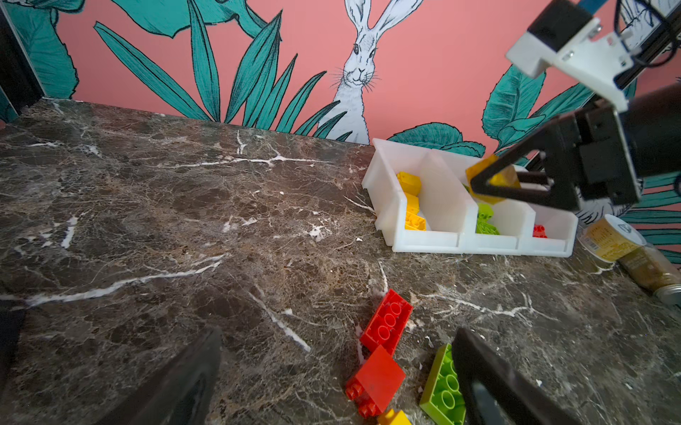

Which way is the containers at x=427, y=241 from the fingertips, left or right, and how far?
right 130 mm
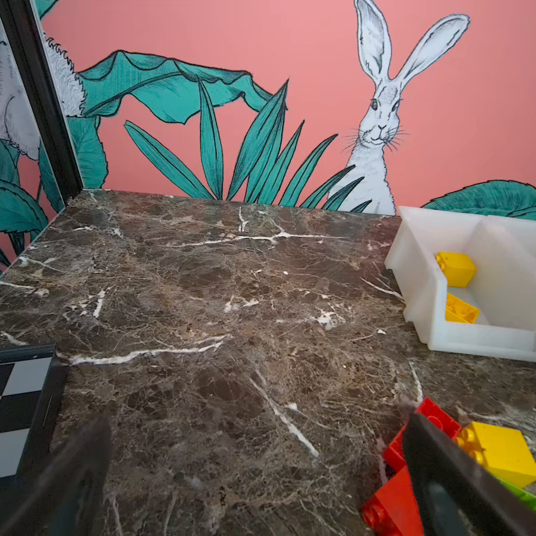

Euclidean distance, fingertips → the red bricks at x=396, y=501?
about 175 mm
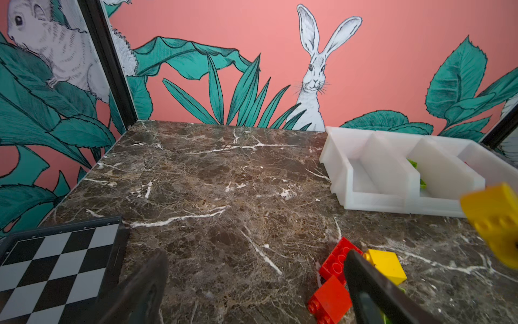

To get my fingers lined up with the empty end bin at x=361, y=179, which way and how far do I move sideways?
right 246 mm
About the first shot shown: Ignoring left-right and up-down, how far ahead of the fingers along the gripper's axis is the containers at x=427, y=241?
about 212 mm
